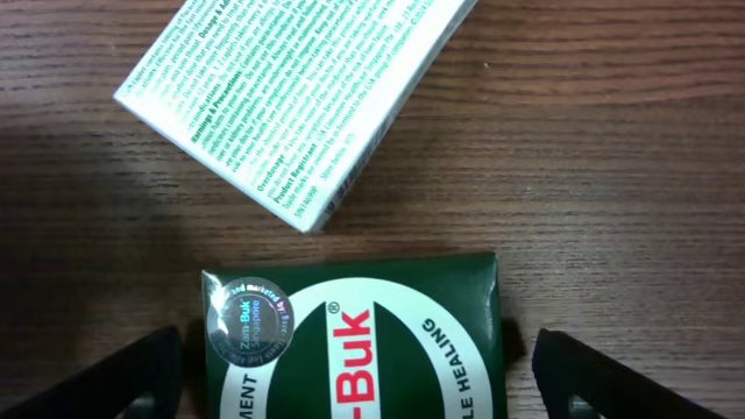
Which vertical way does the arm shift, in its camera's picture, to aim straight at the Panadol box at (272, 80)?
up
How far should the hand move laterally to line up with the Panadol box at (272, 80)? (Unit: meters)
0.020m to the left
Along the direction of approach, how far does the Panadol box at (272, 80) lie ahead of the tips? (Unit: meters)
approx. 0.010m
